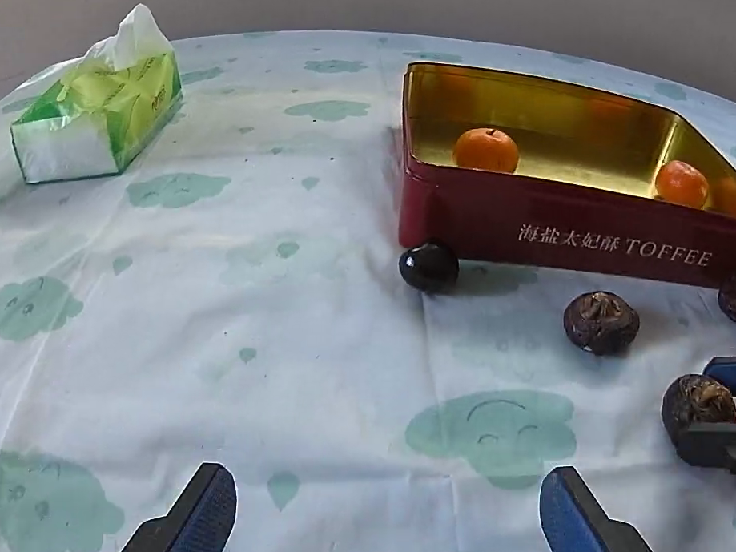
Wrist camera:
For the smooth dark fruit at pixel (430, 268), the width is 3 centimeters.
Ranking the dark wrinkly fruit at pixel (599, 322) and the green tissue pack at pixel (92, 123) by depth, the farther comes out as the green tissue pack.
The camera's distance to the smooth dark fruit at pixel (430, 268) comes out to 22 centimeters.
